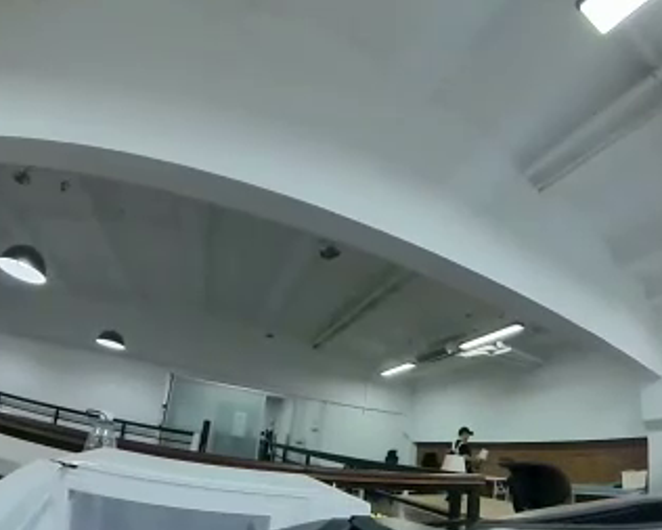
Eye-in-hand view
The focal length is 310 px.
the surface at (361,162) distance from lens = 190 cm
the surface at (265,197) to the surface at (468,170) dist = 159 cm
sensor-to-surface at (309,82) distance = 213 cm
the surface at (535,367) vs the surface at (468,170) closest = the surface at (468,170)
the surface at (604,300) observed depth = 248 cm
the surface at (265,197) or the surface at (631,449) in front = the surface at (265,197)
